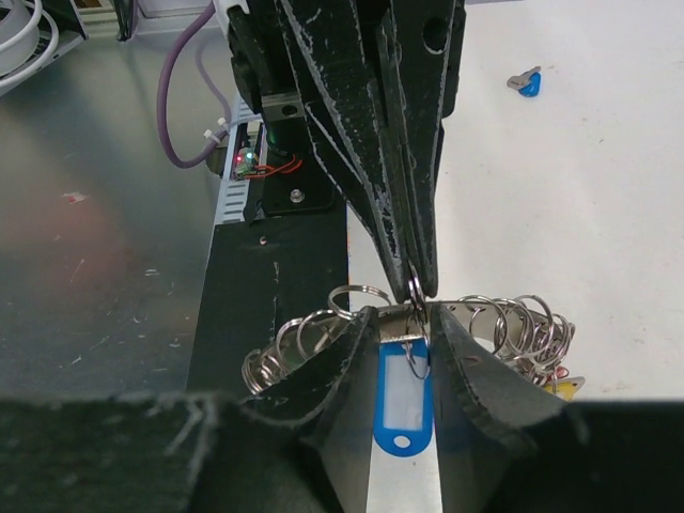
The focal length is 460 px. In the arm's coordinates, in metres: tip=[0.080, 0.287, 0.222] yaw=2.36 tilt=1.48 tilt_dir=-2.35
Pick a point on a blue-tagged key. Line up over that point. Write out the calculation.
Blue-tagged key: at (402, 422)
Spot straight below the gripper: (405, 327)
Error right in the picture ~ -0.002 m
Error up in the picture ~ -0.026 m
Picture right, in the arm's axes = (cos(yaw), sin(yaw)) = (cos(2.36), sin(2.36)) = (-0.710, 0.704)
Picture up, in the arm's axes = (-sin(yaw), cos(yaw)) = (-0.704, -0.710)
Move = error right * picture right + error up * picture up = -0.002 * (-0.710, 0.704) + (-0.026) * (-0.704, -0.710) = (0.020, 0.017) m
New position = tip + move = (0.080, 0.287) + (0.020, 0.017) = (0.100, 0.304) m
Length of the move = sqrt(0.020**2 + 0.017**2) = 0.026 m
Lined up already (within 0.02 m)? 0.026 >= 0.02, so no
